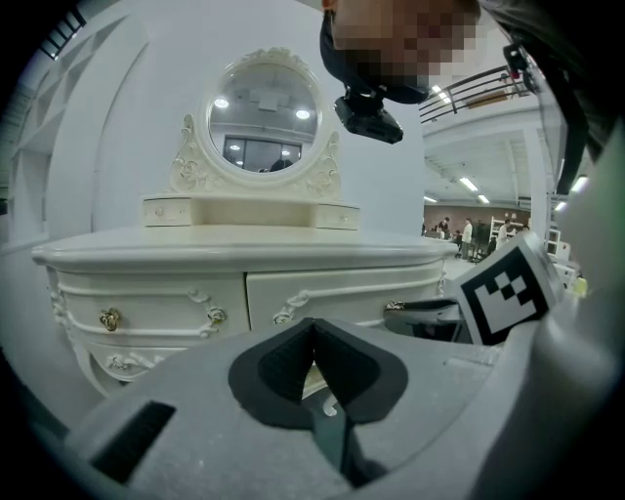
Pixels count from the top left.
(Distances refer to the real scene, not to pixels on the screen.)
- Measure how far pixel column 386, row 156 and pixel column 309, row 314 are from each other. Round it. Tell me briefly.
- Roughly 86 cm.
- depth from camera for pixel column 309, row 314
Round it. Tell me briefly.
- It's about 20 cm away.
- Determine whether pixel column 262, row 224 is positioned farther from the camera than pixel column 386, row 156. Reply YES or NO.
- NO
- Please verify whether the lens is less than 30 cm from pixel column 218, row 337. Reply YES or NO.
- YES
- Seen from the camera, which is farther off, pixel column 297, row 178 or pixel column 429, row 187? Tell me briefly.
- The farther one is pixel column 429, row 187.
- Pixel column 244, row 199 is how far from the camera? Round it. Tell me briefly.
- About 40 cm.
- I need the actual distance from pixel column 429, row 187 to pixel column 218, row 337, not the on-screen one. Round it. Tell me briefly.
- I'd say 576 cm.
